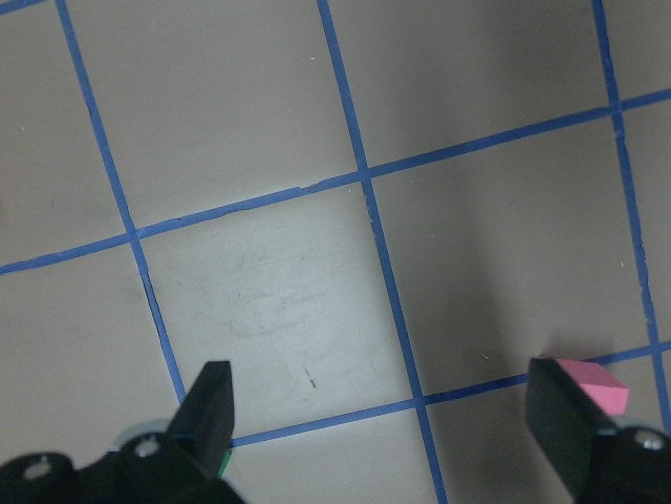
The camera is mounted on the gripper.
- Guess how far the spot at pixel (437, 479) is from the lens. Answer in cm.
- 51.2 centimeters
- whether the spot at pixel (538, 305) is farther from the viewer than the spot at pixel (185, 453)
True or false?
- true
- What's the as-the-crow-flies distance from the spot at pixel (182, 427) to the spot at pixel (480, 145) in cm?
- 41.2 centimeters
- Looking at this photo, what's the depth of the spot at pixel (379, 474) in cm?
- 51.4 centimeters
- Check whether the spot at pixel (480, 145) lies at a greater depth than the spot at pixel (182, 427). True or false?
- true
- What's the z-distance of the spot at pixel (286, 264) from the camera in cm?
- 48.5 centimeters
